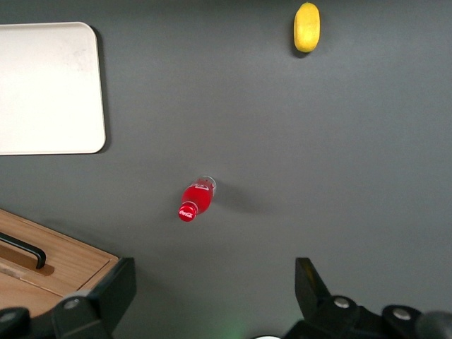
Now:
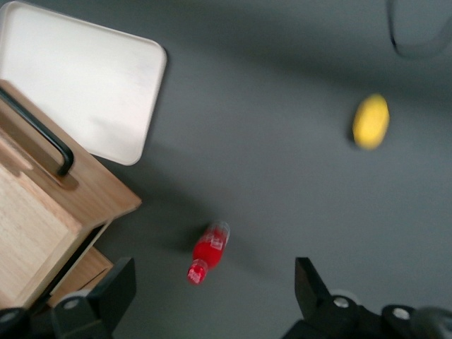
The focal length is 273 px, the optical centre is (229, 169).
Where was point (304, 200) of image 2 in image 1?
[273, 126]
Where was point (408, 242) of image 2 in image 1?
[381, 133]
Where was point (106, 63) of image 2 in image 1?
[41, 59]
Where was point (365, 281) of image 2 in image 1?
[355, 184]
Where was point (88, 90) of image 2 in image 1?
[33, 92]
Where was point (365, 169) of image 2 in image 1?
[319, 78]
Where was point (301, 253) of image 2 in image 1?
[288, 179]
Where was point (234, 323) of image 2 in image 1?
[250, 270]
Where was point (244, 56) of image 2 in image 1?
[170, 9]
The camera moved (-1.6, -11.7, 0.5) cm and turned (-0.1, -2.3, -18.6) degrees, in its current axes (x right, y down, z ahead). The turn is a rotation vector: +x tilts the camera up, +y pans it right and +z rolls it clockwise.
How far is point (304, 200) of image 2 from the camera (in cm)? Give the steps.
In image 1: (273, 126)
Lens distortion: small
Without the rotation = (273, 126) rotated by (0.1, 2.3, 18.6) degrees = (296, 143)
Parallax in y = 143 - 200 = -57 px
Pixels from centre = 143 - 169 = -26 px
Depth = (focal length * move down - pixels from centre * move ahead) / parallax = (273 * (-11.7) - (-26) * 0.5) / (-57) = (-3194.1 - (-13)) / (-57) = -3181.1 / (-57) = 55.8 cm
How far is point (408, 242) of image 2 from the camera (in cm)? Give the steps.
In image 1: (381, 133)
Lens distortion: small
Without the rotation = (381, 133) rotated by (0.1, 2.3, 18.6) degrees = (399, 185)
Parallax in y = 185 - 242 = -57 px
Pixels from centre = 185 - 169 = 16 px
Depth = (focal length * move down - pixels from centre * move ahead) / parallax = (273 * (-11.7) - 16 * 0.5) / (-57) = (-3194.1 - 8) / (-57) = -3202.1 / (-57) = 56.2 cm
